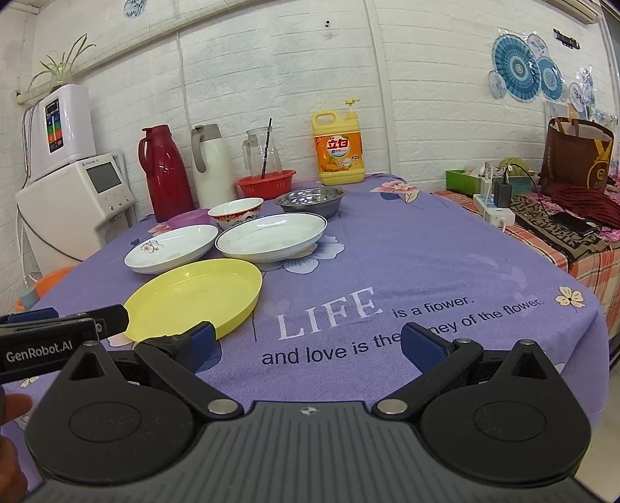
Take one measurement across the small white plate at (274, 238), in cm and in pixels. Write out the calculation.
Physical size ≈ 16.5 cm
Edges: (219, 249), (325, 227)
Size in pixels = √((325 - 219)² + (249 - 227)²) = 108 px
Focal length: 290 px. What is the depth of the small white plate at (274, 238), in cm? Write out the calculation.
Depth = focal length · physical size / size in pixels = 290 · 16.5 / 108 = 44.3 cm
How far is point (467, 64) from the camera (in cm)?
82.1
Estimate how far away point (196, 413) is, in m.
0.054
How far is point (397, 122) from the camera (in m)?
0.912
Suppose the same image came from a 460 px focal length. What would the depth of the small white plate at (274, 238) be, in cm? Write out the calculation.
Depth = focal length · physical size / size in pixels = 460 · 16.5 / 108 = 70.3 cm
